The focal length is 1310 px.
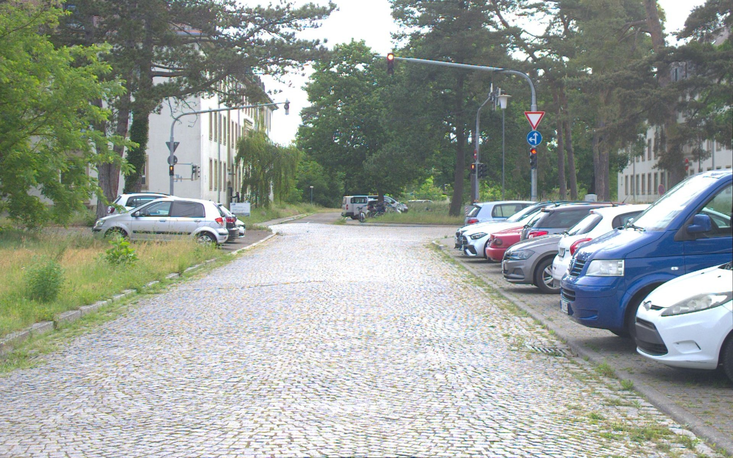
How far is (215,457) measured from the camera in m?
7.71

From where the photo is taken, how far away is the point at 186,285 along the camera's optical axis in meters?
23.8

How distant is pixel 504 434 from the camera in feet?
28.9

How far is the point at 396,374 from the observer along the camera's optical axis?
11531 mm

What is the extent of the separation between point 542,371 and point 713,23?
28074 millimetres

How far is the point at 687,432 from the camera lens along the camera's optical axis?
30.5ft

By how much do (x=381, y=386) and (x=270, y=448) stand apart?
2.88m

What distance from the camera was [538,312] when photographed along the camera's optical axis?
18.6 m

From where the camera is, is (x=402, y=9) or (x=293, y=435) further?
(x=402, y=9)

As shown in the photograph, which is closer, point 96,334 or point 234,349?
point 234,349

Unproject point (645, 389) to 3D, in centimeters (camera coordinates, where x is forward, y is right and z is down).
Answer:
(1118, 241, 140)

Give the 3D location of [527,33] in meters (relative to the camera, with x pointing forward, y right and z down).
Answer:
(75.55, 9.42, -10.99)

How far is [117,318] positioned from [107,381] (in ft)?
20.7

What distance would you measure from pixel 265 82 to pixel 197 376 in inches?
1972

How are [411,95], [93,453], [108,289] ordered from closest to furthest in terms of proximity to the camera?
[93,453] → [108,289] → [411,95]

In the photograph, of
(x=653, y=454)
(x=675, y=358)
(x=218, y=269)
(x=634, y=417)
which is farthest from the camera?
(x=218, y=269)

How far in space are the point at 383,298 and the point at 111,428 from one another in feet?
36.3

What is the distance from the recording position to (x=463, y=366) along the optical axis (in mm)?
12445

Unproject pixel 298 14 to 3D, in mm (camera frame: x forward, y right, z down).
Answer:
(57330, -2868, -9147)

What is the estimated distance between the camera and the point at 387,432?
28.4 feet

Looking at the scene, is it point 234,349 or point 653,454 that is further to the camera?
point 234,349

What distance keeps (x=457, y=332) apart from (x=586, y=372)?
2.82 m

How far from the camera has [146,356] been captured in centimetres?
1305
